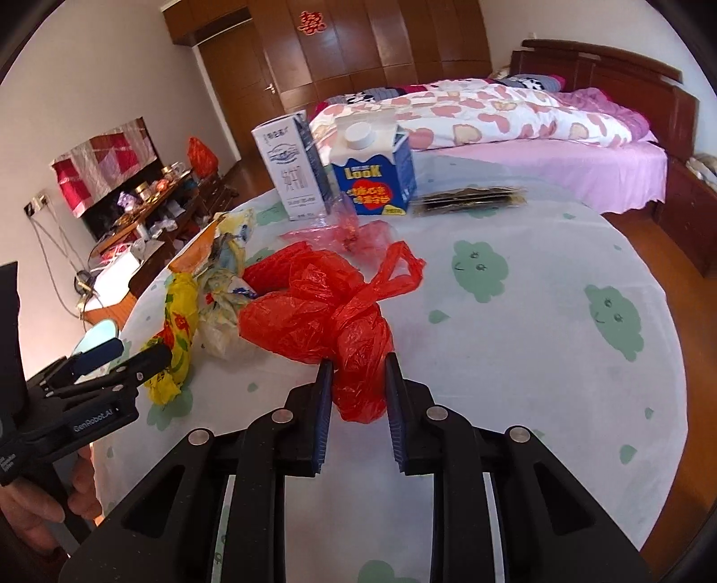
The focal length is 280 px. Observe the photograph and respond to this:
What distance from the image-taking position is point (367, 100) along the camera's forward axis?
1.285 metres

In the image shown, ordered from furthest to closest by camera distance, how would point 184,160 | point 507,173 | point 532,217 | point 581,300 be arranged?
point 184,160
point 507,173
point 532,217
point 581,300

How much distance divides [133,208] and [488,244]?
1.622 meters

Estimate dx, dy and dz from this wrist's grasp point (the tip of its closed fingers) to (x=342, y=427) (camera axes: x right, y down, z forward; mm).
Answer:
(-8, 39, 14)

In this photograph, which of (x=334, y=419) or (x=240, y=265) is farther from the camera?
(x=240, y=265)

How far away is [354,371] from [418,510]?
0.079m

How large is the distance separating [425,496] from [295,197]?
12.29 inches

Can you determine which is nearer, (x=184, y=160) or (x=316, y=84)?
(x=184, y=160)

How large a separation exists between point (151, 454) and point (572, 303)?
0.329 m

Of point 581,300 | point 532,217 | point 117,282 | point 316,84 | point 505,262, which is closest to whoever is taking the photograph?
point 581,300

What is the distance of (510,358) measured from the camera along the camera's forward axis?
5.61 inches

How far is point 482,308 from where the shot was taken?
6.81 inches

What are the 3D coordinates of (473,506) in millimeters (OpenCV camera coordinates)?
(26, 46, 42)

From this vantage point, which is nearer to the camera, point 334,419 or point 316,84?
point 334,419

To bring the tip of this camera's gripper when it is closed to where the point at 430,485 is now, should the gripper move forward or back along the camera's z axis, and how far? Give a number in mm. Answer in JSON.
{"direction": "back", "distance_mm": 21}

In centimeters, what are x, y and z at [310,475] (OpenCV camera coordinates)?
(-1.2, 5.0, 6.4)

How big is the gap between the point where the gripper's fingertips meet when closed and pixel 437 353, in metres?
0.059

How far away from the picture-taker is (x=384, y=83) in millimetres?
2474

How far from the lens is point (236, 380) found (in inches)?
7.26

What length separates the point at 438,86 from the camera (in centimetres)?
134.6

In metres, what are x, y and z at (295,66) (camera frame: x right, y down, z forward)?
(-0.667, -2.541, 2.266)

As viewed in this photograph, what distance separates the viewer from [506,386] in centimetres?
13.2

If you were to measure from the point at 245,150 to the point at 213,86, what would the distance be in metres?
1.130

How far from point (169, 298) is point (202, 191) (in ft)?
6.074

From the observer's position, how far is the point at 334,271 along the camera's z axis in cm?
12.5

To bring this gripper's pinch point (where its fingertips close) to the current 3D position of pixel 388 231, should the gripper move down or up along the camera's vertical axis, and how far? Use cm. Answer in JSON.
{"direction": "up", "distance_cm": 8.4}

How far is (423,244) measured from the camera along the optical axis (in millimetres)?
236
